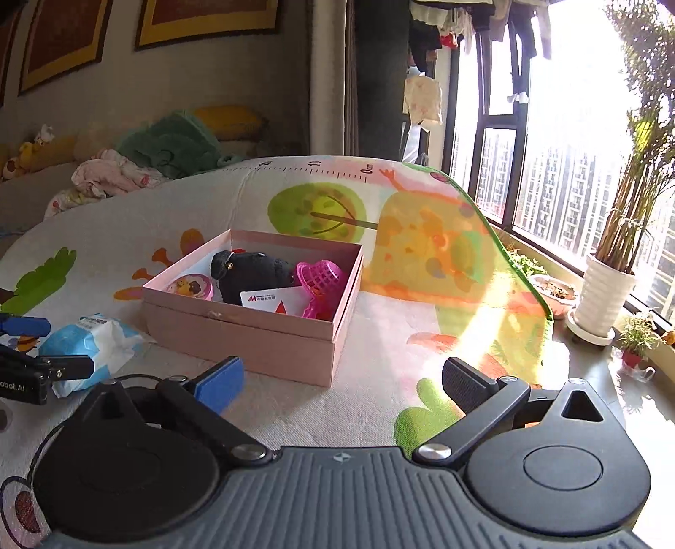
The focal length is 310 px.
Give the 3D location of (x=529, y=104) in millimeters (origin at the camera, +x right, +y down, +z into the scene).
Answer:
(1560, -1495, 1954)

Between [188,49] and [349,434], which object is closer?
[349,434]

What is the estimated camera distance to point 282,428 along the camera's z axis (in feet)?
0.739

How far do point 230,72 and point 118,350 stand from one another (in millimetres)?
1306

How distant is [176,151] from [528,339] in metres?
1.120

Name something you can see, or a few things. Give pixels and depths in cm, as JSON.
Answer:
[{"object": "potted palm", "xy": [608, 291], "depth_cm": 108.8}]

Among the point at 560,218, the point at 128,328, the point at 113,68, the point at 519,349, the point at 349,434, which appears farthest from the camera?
the point at 560,218

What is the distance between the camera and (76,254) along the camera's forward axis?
17.17 inches

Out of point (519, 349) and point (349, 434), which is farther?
point (519, 349)

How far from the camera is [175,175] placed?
929mm

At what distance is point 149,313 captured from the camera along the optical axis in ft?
0.905

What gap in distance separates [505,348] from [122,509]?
455 millimetres

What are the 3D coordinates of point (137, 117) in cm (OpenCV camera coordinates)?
(-80.8, -66.0, 92.6)

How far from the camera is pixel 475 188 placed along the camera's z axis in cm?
299.6

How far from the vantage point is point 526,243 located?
2090mm

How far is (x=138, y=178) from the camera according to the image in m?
0.819

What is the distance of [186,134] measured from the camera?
0.918 m

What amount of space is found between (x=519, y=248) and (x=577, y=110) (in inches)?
47.11
